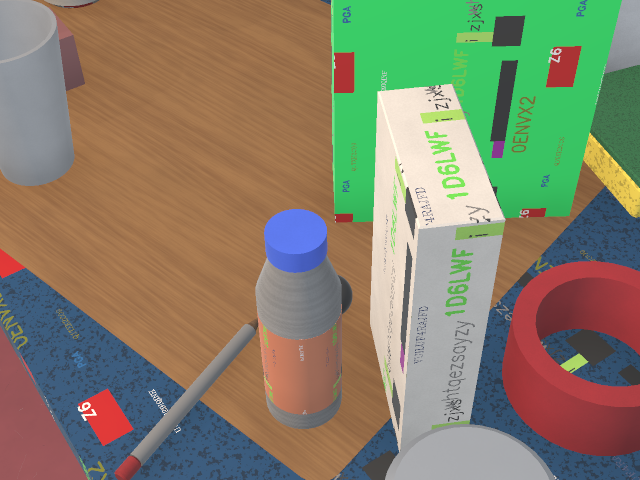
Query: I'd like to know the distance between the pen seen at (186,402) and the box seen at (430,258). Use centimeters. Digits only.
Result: 19.9
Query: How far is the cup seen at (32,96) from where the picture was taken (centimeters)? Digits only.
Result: 62.2
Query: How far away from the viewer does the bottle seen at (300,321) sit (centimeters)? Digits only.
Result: 46.9
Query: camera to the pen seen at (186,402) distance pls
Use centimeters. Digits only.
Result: 54.2
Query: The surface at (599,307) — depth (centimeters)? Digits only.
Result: 56.8
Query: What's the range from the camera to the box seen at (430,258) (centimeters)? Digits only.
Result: 41.1
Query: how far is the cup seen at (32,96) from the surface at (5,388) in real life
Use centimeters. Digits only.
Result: 106.9
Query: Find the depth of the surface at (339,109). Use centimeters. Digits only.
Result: 57.9
